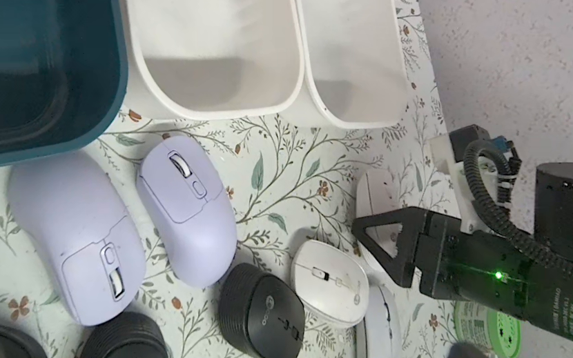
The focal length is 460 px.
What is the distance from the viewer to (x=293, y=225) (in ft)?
1.498

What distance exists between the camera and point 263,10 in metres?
0.395

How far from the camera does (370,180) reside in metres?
0.553

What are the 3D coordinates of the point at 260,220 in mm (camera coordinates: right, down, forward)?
(-27, 32, 426)

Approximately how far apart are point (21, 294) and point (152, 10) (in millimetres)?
211

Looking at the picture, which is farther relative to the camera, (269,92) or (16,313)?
(269,92)

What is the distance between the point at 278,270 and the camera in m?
0.436

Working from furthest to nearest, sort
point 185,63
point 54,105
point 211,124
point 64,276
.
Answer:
1. point 211,124
2. point 185,63
3. point 54,105
4. point 64,276

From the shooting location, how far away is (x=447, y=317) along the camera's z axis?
64.2 centimetres

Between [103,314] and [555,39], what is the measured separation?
650 millimetres

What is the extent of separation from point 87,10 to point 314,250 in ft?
0.935

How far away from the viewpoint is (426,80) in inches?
26.90

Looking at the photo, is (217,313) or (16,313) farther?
(217,313)

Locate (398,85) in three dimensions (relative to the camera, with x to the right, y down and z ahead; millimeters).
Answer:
(119, -99, 516)

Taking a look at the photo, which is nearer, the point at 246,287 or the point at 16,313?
the point at 16,313

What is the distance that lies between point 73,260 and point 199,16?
216 mm

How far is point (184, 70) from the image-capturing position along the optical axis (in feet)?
1.202

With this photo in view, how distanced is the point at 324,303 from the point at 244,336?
102mm

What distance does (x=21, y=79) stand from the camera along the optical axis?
0.279m

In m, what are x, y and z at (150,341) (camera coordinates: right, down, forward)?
(-0.090, 0.096, 0.308)

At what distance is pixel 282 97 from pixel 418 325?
0.349 meters

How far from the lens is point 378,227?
1.635 ft

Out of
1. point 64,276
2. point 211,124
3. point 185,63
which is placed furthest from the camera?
point 211,124
